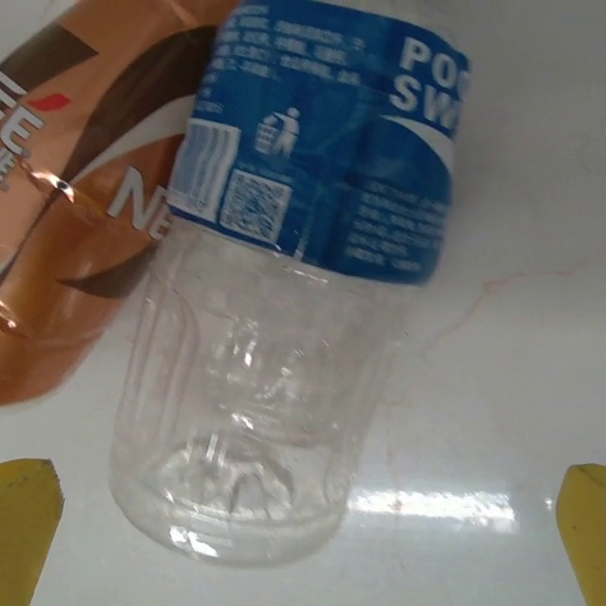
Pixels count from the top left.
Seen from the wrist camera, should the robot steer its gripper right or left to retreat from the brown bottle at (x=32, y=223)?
right
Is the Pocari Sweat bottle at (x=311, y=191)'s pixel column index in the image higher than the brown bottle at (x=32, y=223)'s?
yes
